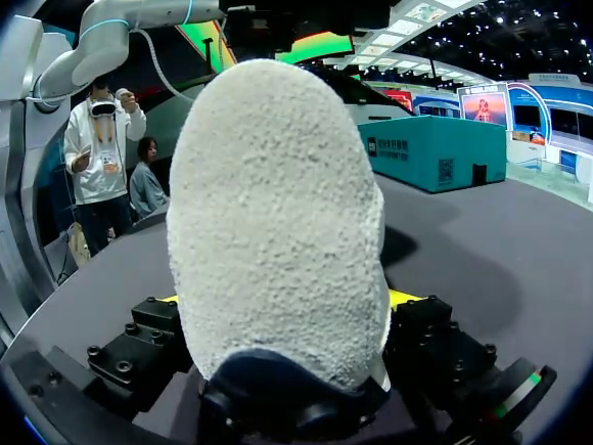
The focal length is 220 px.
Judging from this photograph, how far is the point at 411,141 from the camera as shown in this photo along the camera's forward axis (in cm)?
36.4

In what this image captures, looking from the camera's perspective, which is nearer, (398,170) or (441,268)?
(441,268)

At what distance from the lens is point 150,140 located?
1661mm

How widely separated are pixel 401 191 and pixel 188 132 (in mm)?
390

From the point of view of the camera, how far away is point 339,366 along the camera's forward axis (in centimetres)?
4.9

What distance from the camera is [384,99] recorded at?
2.363 m

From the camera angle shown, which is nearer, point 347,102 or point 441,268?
point 441,268

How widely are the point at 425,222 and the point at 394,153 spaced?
262mm

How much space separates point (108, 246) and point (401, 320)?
0.467 meters

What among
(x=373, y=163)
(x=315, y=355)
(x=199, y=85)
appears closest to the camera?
(x=315, y=355)

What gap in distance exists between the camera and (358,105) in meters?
2.338

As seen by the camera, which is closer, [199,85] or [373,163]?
[373,163]

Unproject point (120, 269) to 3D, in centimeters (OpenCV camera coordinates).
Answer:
(-23.6, 6.8, 21.6)

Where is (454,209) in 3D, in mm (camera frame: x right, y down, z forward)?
(235, -16, 260)

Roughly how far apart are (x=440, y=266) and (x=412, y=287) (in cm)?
4.1

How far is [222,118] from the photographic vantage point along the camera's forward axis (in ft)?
0.168

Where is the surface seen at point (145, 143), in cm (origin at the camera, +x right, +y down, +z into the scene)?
(-145.5, -74.1, 162.1)

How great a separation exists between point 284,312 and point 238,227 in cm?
2.3

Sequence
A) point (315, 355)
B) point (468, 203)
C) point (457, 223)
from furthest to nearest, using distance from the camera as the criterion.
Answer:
point (468, 203) → point (457, 223) → point (315, 355)

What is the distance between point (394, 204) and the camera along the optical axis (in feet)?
1.043

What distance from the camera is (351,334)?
0.166 ft

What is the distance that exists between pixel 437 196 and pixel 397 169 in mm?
146

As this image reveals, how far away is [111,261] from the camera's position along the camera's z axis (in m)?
0.240
